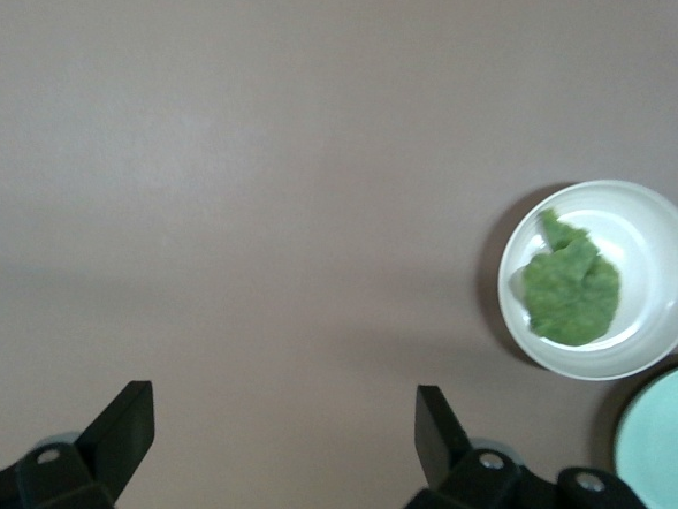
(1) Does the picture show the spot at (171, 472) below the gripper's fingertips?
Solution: yes
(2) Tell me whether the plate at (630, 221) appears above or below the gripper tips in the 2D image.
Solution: above
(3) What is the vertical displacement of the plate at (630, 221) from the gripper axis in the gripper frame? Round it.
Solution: up by 5 centimeters
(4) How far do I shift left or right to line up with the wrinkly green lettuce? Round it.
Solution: right by 26 centimeters
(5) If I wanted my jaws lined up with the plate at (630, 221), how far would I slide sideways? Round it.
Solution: right by 33 centimeters
